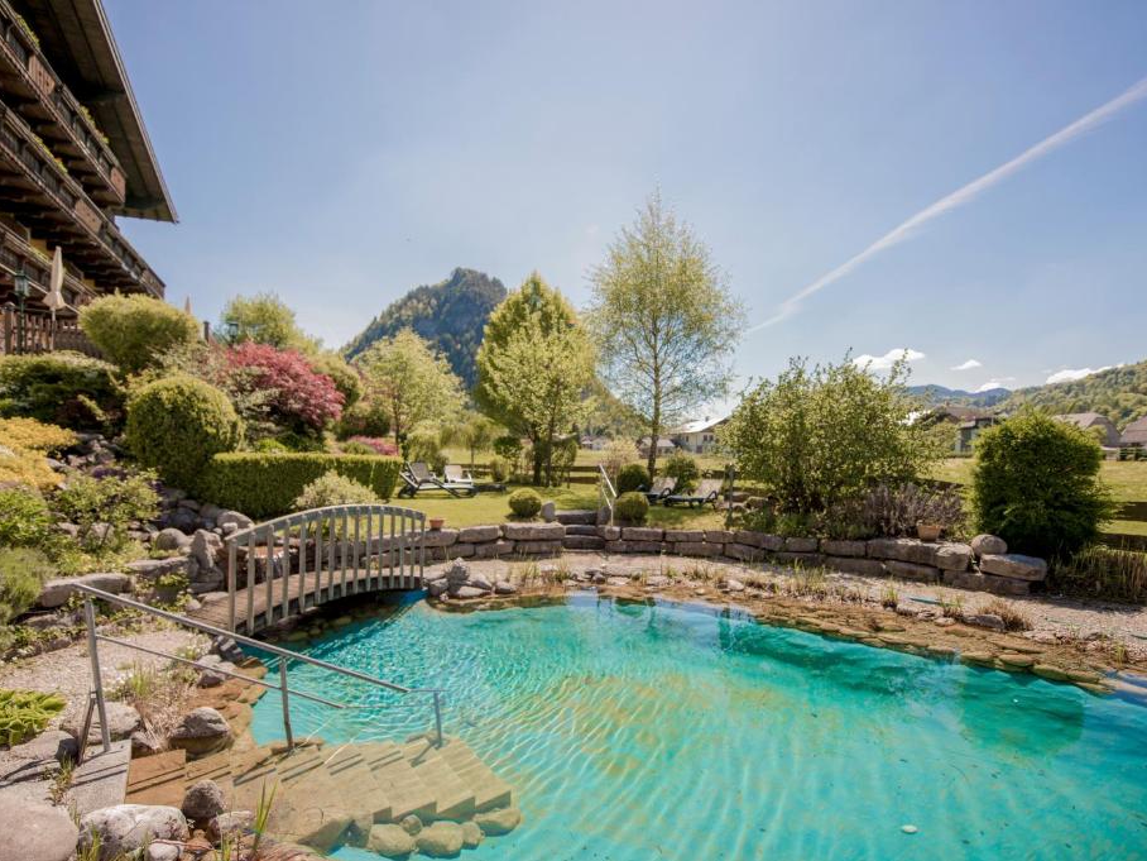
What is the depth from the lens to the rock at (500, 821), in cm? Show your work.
Edges: (473, 821), (521, 811)
Real size across the view ≈ 34.2 cm
Size in the image = sqrt((521 - 473)^2 + (821 - 811)^2) = 49 px
Focal length ≈ 550 px
Depth = focal length * real size / size in the image = 550 * 34.2 / 49 = 383.9 cm
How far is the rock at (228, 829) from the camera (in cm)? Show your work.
Edges: (207, 831), (254, 821)
Real size across the view ≈ 28.6 cm
Size in the image = sqrt((254 - 207)^2 + (831 - 821)^2) = 48 px
Depth = focal length * real size / size in the image = 550 * 28.6 / 48 = 327.7 cm
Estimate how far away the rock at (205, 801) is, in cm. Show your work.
Edges: (180, 805), (225, 805)
Real size across the view ≈ 28.0 cm
Size in the image = 225 - 180 = 45 px
Depth = focal length * real size / size in the image = 550 * 28.0 / 45 = 342.2 cm
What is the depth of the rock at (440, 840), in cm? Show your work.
Edges: (415, 839), (464, 839)
Real size across the view ≈ 32.3 cm
Size in the image = 464 - 415 = 49 px
Depth = focal length * real size / size in the image = 550 * 32.3 / 49 = 362.6 cm
